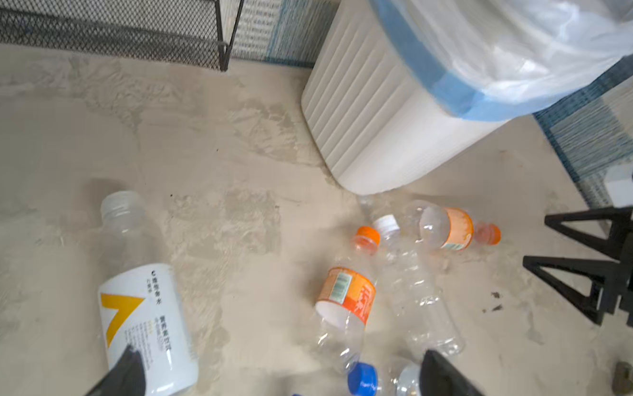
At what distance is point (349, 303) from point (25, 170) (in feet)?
1.213

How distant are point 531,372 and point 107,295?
53.8cm

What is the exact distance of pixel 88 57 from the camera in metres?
0.394

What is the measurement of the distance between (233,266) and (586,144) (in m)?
0.824

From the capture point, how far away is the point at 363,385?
0.333 metres

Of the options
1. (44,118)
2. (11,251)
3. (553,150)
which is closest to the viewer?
(11,251)

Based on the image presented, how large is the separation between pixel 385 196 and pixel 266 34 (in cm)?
30.8

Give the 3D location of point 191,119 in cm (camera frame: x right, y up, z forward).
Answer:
(-17.3, 10.1, 42.0)

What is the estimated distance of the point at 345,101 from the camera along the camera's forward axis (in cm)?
39.8

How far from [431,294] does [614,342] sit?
404mm

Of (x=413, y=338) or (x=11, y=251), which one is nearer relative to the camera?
(x=11, y=251)

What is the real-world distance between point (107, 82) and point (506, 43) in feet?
1.443

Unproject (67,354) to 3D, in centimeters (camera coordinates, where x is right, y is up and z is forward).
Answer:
(-22.5, -13.2, 27.3)

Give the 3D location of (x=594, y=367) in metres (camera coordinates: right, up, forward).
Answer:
(0.407, -0.232, 0.537)

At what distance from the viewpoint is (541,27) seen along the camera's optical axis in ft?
0.733

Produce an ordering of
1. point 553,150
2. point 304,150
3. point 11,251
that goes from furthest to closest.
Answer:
point 553,150
point 304,150
point 11,251

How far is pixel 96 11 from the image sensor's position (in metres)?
0.379

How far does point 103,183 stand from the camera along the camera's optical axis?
0.340m

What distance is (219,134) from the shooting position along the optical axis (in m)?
0.429

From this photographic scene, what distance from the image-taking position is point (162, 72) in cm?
43.1

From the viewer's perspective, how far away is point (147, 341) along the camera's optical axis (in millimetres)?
244

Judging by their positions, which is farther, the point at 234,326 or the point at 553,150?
the point at 553,150

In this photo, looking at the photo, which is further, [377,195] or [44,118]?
[377,195]
